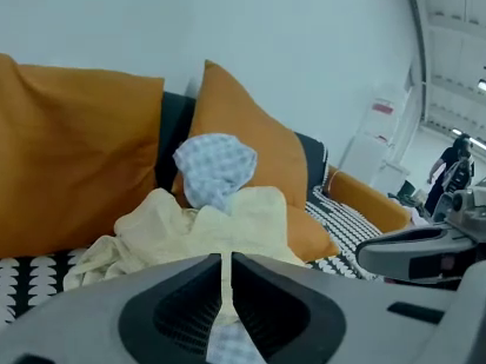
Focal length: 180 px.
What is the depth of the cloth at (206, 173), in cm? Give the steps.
Physical size ≈ 13.9 cm
Edge pixels: (187, 198), (235, 137)
Size in the image = √((235 − 187)² + (198 − 137)²) = 78 px
Distance from the camera = focal length × physical size / size in the image = 180 × 13.9 / 78 = 32.1 cm
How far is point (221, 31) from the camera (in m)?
0.500
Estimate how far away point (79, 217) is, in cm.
23.8
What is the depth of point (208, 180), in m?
0.283
